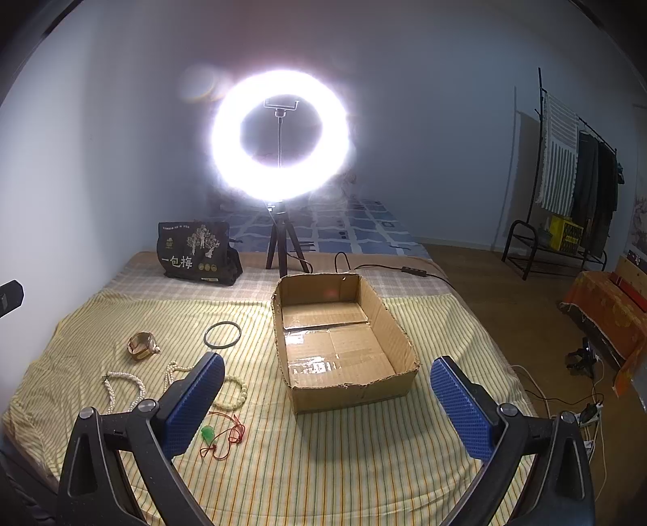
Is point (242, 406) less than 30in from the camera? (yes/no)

Yes

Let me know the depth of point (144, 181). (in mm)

About 643mm

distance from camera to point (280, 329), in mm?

About 388mm

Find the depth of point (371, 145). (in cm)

About 155.0cm

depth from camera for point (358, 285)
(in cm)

About 50.0cm

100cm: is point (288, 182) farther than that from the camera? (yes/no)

No

